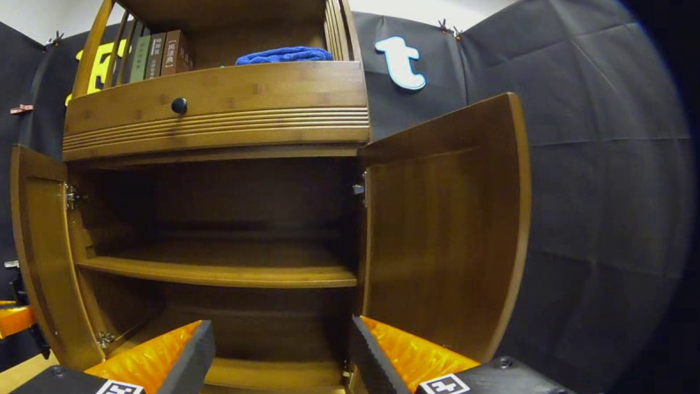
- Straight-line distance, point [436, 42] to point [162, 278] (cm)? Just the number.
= 147.7
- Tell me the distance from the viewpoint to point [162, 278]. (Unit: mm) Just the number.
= 385
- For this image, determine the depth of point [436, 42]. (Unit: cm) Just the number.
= 115.0
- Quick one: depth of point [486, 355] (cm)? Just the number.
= 14.7
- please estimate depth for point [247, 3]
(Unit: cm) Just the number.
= 58.9
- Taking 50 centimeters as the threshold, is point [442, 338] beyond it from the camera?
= no
